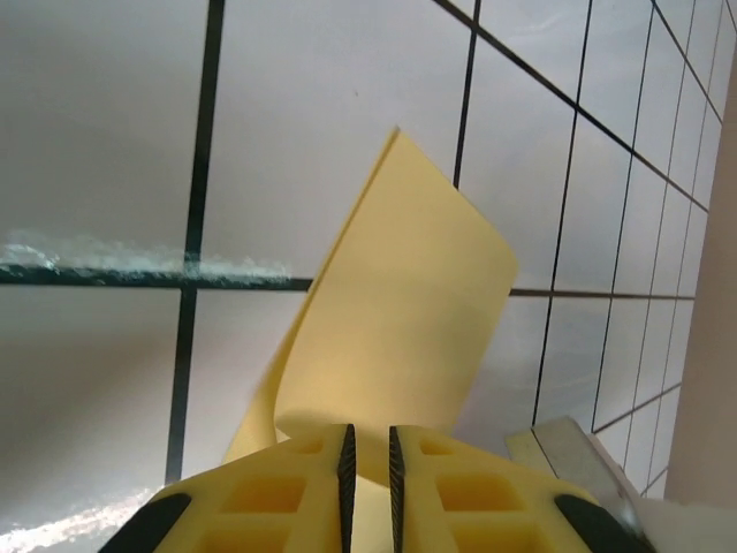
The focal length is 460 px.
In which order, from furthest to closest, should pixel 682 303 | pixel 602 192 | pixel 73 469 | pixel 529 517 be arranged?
pixel 682 303 → pixel 602 192 → pixel 73 469 → pixel 529 517

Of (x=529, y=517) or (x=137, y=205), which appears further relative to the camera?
(x=137, y=205)

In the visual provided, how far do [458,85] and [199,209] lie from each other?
0.362 feet

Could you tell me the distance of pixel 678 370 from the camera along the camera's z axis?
1.678 ft

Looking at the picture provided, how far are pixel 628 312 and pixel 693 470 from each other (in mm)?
366

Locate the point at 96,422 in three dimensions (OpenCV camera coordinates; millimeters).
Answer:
(-58, 30, 96)

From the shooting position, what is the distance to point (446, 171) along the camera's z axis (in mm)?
169

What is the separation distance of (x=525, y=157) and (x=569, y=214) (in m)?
0.060

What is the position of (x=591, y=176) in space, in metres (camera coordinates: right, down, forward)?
(0.132, -0.060, 0.265)

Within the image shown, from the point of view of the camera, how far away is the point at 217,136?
0.107 m

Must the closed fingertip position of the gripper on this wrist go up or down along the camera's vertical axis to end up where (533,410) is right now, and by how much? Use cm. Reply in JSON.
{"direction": "down", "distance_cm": 3.8}

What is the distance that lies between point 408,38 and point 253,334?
0.346 ft

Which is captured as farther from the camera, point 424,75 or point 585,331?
point 585,331

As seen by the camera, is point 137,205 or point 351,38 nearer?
point 137,205

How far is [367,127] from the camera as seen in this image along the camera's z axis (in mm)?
140

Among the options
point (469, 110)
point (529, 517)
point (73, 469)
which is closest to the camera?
point (529, 517)

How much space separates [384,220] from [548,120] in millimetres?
123

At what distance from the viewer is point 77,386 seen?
9.3cm

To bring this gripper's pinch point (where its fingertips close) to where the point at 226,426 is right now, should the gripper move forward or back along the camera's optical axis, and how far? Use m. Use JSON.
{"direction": "forward", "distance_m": 0.025}

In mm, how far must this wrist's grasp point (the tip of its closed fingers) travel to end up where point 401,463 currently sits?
21

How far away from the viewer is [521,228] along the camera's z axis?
0.213m

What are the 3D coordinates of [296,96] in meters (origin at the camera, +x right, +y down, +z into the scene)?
(-0.019, -0.049, 0.121)

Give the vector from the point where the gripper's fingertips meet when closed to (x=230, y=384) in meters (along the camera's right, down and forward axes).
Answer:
(-0.037, -0.007, 0.024)

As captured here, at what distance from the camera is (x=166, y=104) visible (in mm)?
98

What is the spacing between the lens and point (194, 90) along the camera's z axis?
4.02 inches

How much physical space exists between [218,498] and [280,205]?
7.7 cm

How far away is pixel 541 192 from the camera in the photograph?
0.224m
